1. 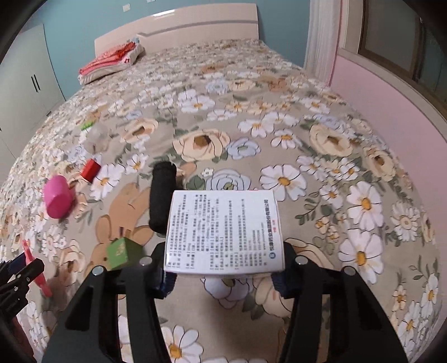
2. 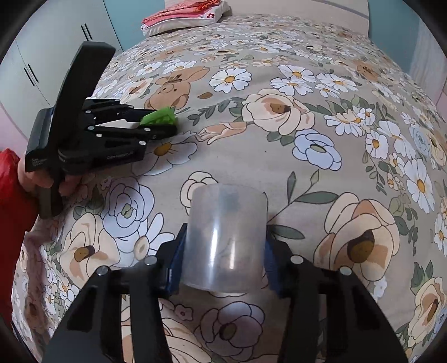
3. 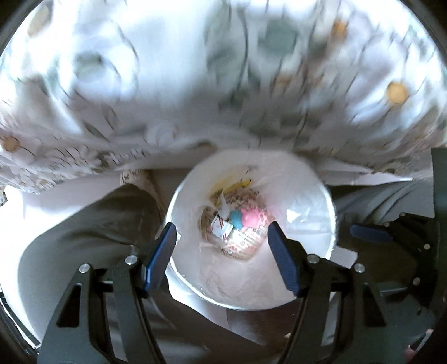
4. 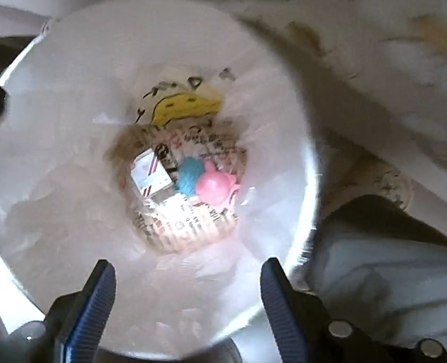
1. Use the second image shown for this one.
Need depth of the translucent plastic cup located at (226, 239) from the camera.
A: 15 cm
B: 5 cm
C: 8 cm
C
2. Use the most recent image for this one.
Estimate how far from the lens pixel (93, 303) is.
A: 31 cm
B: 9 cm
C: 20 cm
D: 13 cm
B
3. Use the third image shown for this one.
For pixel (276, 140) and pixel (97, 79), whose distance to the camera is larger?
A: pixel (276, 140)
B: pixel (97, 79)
A
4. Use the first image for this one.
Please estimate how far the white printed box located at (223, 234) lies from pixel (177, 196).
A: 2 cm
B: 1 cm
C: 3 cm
C
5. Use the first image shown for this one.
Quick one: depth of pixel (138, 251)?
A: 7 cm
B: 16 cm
B
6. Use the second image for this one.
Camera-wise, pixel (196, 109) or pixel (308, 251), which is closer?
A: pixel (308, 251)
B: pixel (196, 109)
A
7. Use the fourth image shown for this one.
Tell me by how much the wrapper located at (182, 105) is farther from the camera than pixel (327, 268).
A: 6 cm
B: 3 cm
A
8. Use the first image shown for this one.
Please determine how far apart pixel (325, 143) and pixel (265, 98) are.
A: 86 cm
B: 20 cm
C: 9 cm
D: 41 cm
B
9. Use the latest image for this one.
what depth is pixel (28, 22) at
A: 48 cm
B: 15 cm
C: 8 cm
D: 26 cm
A
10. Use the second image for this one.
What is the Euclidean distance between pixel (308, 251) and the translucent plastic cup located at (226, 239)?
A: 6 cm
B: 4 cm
A
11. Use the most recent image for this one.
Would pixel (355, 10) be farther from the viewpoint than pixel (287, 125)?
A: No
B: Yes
A
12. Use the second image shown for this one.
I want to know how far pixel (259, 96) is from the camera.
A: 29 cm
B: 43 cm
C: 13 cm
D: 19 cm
D
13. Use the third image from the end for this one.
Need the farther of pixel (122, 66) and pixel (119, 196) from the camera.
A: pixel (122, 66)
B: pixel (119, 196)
A
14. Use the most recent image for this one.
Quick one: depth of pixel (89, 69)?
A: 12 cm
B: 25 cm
B
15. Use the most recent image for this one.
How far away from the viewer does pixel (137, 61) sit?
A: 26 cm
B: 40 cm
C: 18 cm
A
